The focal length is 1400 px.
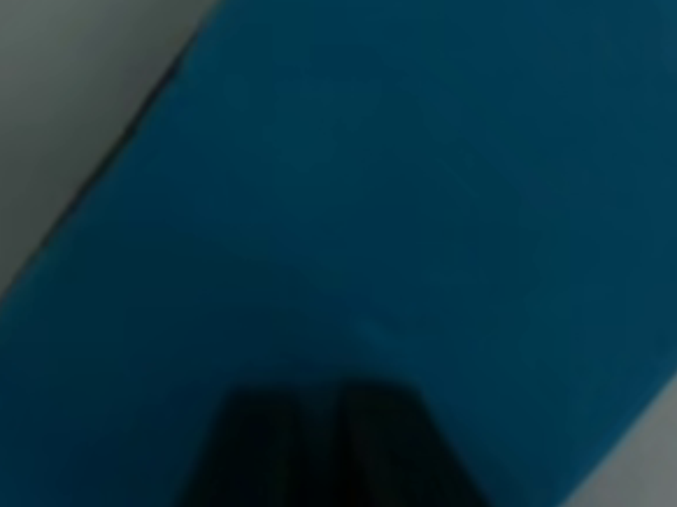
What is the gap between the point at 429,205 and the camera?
0.362 ft

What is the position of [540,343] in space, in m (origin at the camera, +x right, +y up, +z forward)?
(0.016, -0.007, 0.112)

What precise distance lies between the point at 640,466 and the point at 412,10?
44mm

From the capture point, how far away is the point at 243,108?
4.31 inches

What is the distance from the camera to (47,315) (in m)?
0.115

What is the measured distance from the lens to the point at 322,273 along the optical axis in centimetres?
11.2

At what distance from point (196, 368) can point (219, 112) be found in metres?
0.021

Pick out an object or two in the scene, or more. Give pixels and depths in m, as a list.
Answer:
- eraser (459, 170): 0.110 m

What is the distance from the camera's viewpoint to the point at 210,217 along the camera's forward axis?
0.112 m

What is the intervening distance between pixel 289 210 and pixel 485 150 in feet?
0.053

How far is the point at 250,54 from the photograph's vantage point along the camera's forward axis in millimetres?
108

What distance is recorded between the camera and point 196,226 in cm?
11.2

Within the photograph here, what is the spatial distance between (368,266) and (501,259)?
1.0cm

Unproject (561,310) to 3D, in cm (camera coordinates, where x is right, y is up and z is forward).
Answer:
(1.7, -0.4, 11.2)

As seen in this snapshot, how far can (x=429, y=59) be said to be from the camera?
0.108 m
